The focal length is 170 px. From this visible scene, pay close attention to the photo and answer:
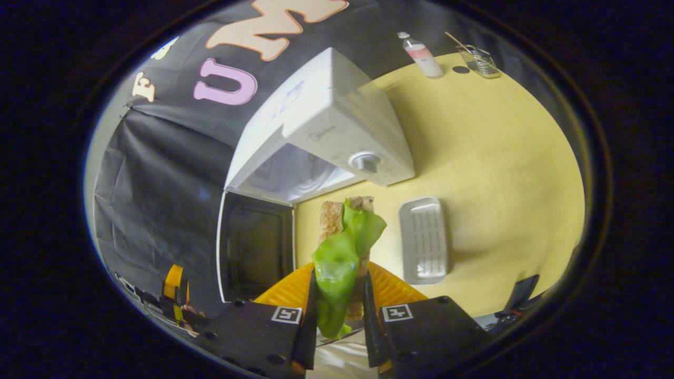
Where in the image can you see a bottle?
(422,56)

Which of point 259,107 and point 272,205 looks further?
point 259,107

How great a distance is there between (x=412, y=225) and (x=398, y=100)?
36.9cm

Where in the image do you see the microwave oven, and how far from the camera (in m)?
(321, 131), 0.171 m

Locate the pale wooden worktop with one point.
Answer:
(499,174)

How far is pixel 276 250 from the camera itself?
47.3 centimetres

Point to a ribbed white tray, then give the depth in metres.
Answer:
(423,239), 0.255 metres

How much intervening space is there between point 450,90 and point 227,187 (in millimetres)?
637

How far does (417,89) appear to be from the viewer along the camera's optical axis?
33.8 cm

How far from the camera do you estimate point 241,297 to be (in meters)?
0.331

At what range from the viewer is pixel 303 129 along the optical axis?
166mm

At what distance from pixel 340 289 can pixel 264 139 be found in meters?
0.233

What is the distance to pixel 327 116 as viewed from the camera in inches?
5.86

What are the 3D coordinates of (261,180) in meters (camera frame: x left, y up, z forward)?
(0.232, 0.048, 0.484)

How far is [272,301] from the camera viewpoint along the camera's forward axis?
2.85 inches

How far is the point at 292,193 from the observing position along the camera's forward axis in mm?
513

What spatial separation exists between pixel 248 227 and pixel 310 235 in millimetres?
185

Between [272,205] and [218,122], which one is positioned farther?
[218,122]

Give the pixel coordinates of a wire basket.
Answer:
[478, 54]

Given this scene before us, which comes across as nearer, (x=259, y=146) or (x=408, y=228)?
(x=259, y=146)

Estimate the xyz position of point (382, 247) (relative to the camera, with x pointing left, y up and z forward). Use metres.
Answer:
(-0.093, -0.124, 0.324)

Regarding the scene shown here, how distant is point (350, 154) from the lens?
219 mm

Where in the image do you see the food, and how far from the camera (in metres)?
(341, 253), 0.102 metres
